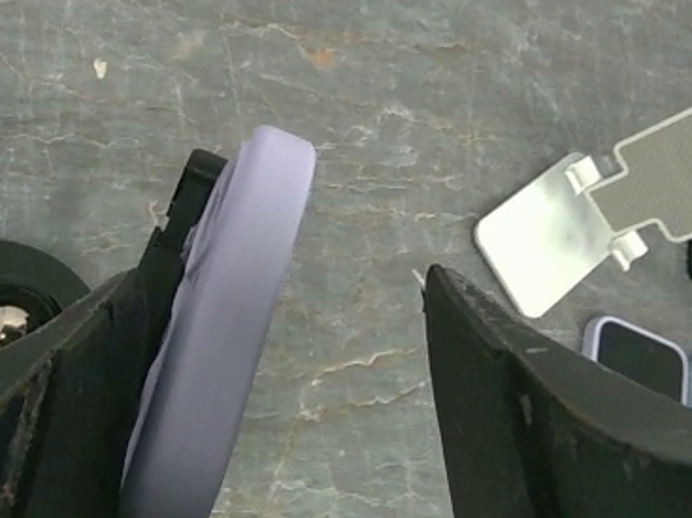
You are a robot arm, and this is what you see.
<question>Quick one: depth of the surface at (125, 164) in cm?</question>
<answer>36 cm</answer>
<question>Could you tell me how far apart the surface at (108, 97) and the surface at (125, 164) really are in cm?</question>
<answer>4 cm</answer>
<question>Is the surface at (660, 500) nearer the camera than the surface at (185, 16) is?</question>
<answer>yep</answer>
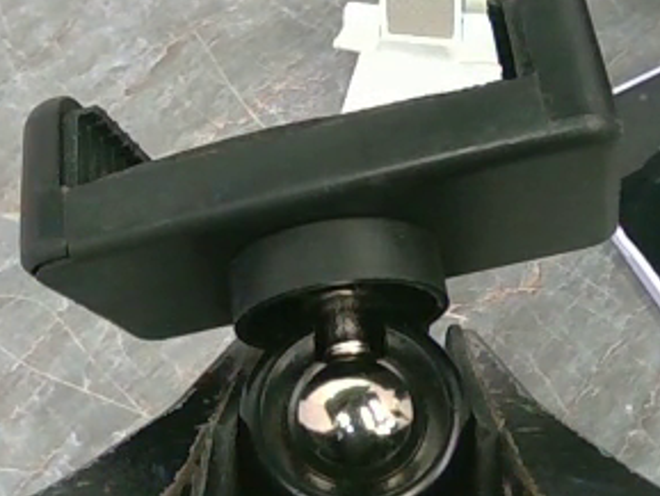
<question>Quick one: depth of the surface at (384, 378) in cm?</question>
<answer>10 cm</answer>
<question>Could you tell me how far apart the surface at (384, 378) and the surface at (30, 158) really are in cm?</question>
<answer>5 cm</answer>
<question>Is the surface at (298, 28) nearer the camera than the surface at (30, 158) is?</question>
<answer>nope</answer>
